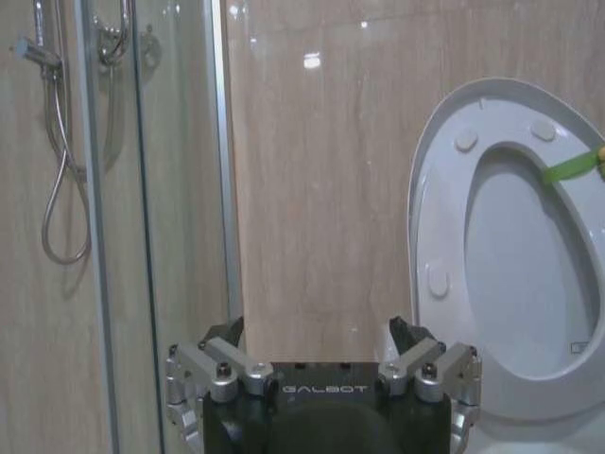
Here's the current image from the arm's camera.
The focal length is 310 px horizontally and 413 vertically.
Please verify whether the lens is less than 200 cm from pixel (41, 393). yes
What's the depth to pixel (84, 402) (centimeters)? 95.0 cm
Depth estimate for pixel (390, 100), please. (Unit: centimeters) 86.0 cm
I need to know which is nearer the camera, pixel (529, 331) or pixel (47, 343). pixel (529, 331)
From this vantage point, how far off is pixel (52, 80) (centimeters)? 88.0 cm
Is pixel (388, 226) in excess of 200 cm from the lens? no
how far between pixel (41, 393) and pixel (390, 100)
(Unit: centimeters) 124.8 cm
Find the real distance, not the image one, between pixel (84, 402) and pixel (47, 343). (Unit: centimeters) 17.7 cm
